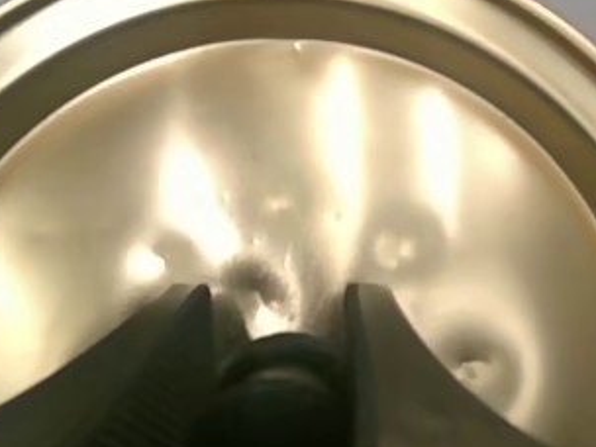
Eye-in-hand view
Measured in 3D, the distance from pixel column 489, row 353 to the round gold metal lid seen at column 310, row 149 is 2 inches.
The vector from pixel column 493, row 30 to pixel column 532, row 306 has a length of 2 inches.
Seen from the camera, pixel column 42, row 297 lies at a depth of 6 inches.
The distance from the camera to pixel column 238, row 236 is 6 inches.
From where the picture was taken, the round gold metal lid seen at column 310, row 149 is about 6 inches away.
